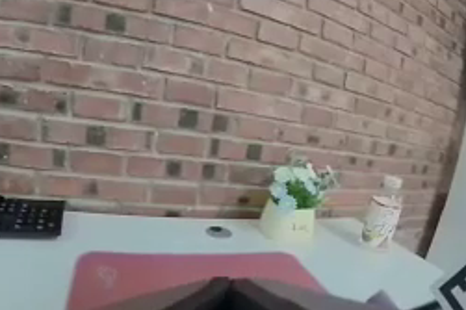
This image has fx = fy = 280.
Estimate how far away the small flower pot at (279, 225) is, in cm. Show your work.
Real size ≈ 12.4 cm
Edges: (260, 217), (313, 230)
Apparent size = √((313 − 260)² + (230 − 217)²) = 55 px
Distance from the camera = focal length × real size ÷ apparent size = 280 × 12.4 ÷ 55 = 63.1 cm
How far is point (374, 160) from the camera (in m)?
0.87
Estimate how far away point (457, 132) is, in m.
1.07
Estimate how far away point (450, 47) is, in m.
0.93
